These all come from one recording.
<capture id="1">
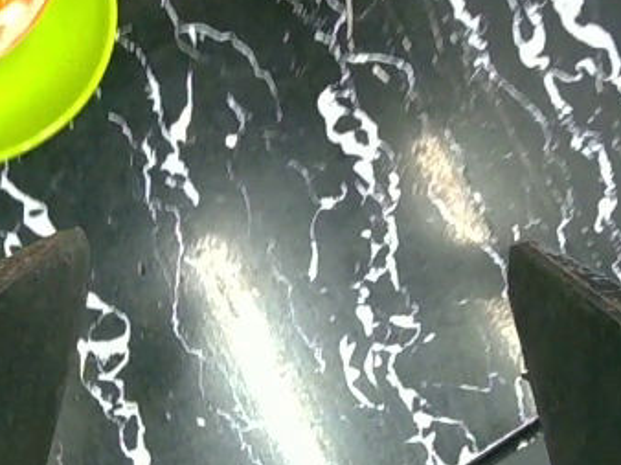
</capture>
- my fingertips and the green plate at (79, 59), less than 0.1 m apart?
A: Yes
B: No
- B
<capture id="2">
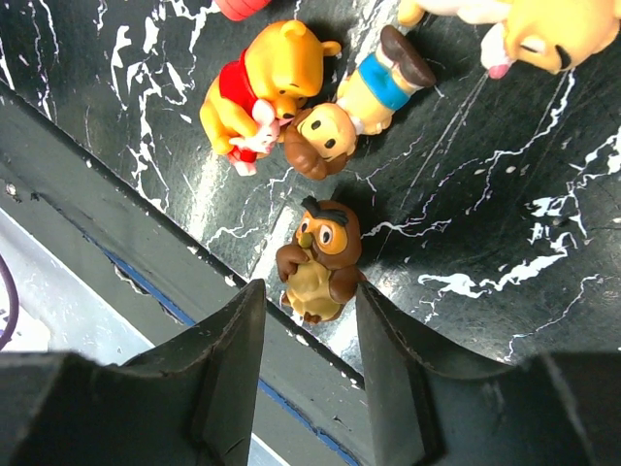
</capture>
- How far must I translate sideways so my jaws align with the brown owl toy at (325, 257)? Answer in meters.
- Right by 0.006 m
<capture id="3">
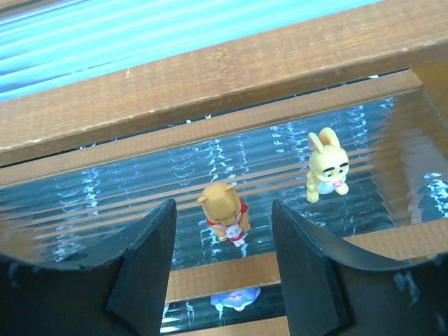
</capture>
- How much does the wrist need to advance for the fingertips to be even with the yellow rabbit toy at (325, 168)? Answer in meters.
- 0.027 m
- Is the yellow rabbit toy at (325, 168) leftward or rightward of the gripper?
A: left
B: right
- B
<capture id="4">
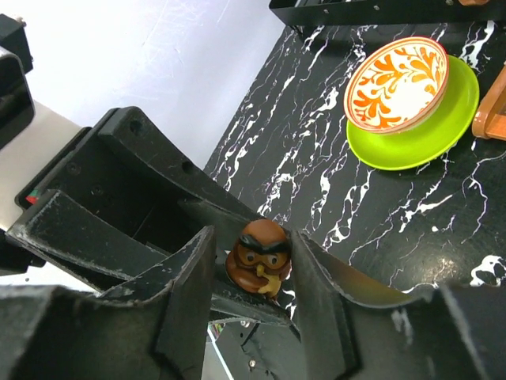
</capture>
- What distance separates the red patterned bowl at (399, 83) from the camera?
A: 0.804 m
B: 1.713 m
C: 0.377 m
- C
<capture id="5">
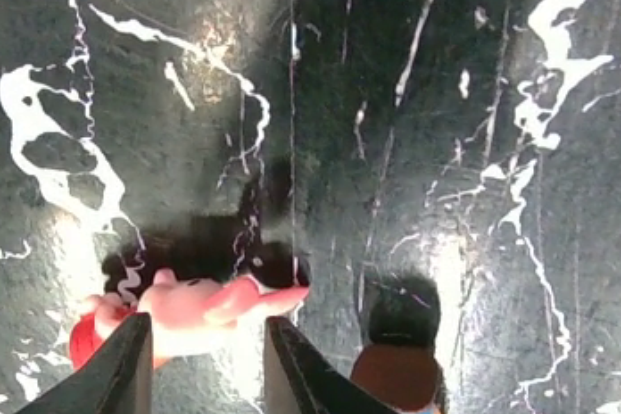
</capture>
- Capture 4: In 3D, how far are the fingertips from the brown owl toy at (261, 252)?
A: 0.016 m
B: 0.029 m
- A
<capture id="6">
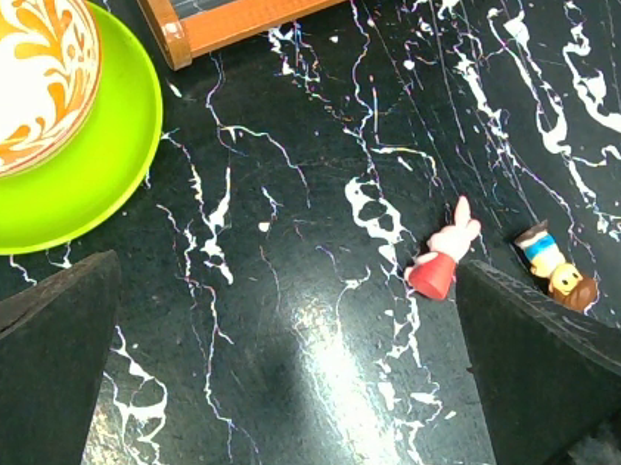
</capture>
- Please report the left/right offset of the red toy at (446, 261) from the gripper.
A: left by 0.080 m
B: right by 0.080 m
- B
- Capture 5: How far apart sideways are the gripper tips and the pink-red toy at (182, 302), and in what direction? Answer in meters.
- Left by 0.005 m
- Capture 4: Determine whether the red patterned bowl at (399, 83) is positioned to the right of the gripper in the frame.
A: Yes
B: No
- A
